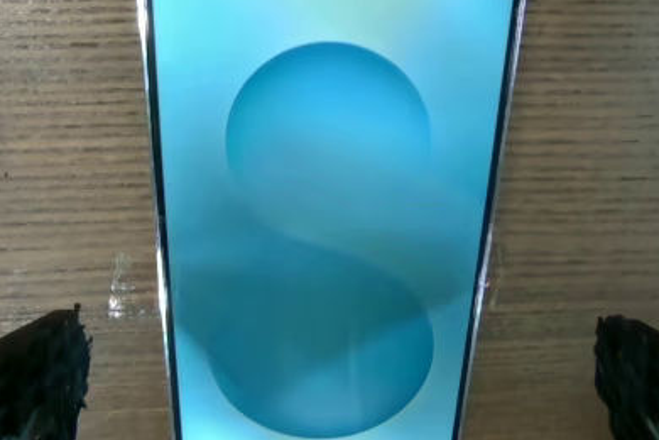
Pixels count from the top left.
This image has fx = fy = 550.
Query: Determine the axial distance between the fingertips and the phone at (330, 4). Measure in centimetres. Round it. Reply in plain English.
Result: About 4 cm, forward only.
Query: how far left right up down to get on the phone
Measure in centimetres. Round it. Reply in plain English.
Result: Correction is 0 cm to the left and 5 cm up.
